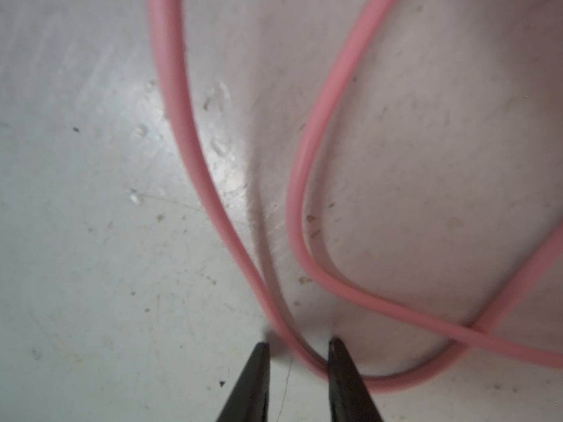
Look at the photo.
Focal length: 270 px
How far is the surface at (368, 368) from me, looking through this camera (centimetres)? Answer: 9.7 centimetres
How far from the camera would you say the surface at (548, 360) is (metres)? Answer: 0.081 metres
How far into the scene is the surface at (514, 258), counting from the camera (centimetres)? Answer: 6.9 centimetres
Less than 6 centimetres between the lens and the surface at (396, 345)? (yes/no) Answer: no
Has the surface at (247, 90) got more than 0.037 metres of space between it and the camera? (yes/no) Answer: yes
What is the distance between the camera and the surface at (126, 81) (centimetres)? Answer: 6.9 centimetres
